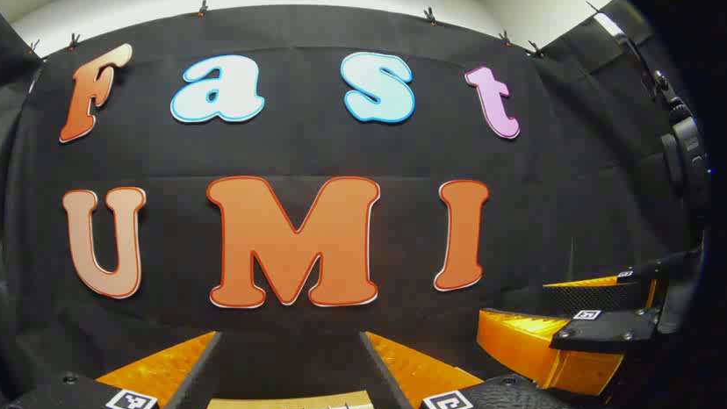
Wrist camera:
### Is the spot at (296, 104) in excess of 1100 mm from the lens?
Nope

### Determine whether the spot at (90, 171) is positioned at a distance of less than 280 mm from the camera.
Nope

### Are the camera and the spot at (235, 188) less than 1000 mm apart?
Yep

### I need the actual distance from the spot at (83, 160) to the spot at (235, 188), not the on-screen one. Tell me briefly.
About 441 mm apart.

### For the log: distance between the spot at (90, 171) and the spot at (75, 122)? Tell me briefly.
196 mm or so.

